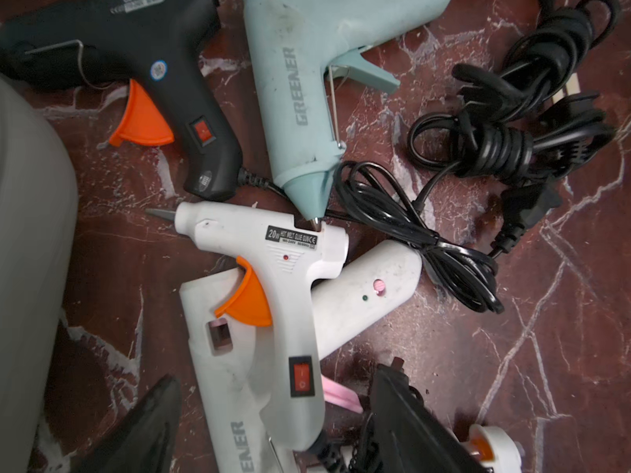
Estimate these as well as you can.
Is the white glue gun located at (267, 245) less than 11 centimeters away from the gripper tips or not? Write 1 for yes and 0 for no.
1

